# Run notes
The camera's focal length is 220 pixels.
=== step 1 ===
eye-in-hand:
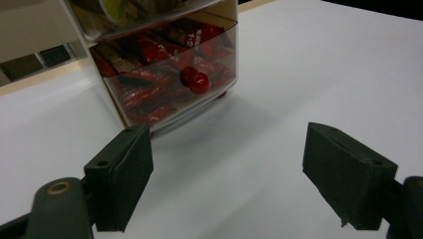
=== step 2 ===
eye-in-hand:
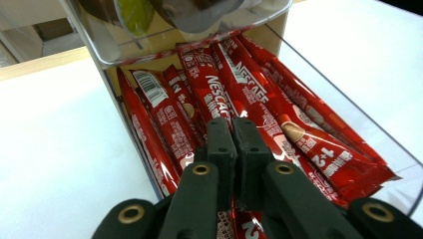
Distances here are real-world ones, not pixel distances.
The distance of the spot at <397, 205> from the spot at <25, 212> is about 27.8 centimeters.
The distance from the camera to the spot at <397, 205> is 15.6 centimeters.
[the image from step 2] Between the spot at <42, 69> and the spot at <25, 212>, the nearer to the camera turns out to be the spot at <25, 212>.
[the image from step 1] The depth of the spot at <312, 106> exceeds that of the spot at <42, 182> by 3.9 centimeters.
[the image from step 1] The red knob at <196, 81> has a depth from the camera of 16.7 centimeters.
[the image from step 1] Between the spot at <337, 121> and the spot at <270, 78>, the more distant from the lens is the spot at <270, 78>.
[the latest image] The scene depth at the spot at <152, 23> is 11.5 centimeters.
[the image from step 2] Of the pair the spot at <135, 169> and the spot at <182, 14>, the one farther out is the spot at <135, 169>.
